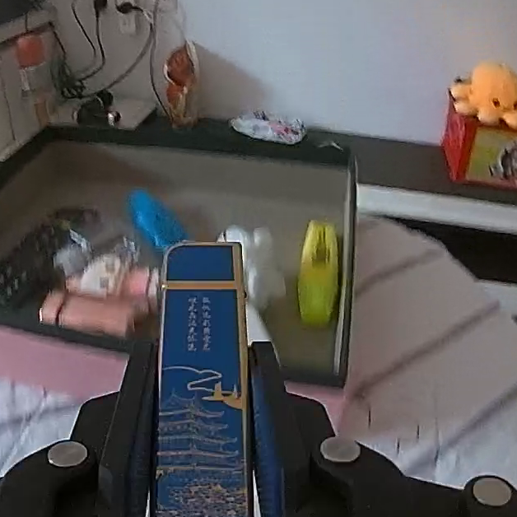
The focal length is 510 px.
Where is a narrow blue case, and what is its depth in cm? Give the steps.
Position in the image: (202, 400)
Edge pixels: (157, 405), (249, 405)
Span in the image = 249 - 157 = 92 px
True span ≈ 1.8 cm
Distance from the camera = focal length × true span / span in the image = 510 × 1.8 / 92 = 10.0 cm
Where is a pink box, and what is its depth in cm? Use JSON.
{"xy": [78, 368], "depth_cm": 24.9}
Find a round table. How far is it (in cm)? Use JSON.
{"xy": [456, 408], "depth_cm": 24.2}
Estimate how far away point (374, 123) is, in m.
1.248
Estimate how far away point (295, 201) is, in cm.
41.8
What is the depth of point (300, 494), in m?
0.068
